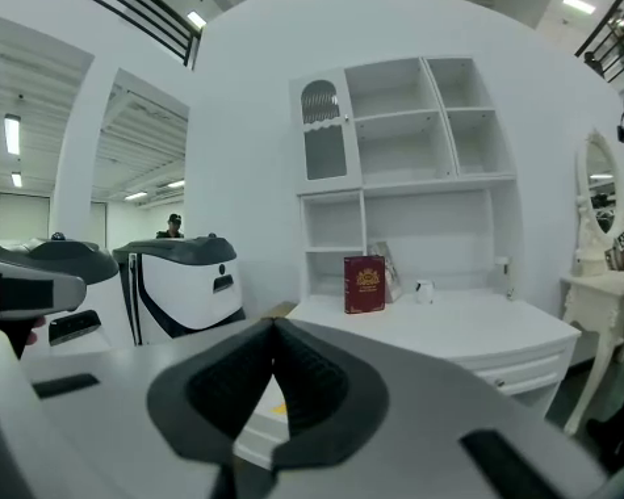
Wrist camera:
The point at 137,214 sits 465.2 cm from the camera.
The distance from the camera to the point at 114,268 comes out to 47.9 cm.
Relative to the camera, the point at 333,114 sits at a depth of 81.4 cm.
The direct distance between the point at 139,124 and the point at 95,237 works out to 493.0 cm.
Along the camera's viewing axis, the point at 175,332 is 71.9 cm out.
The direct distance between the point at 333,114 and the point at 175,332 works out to 123.0 cm.
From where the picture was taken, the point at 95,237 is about 381.6 cm away.
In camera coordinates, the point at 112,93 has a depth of 101.1 cm.
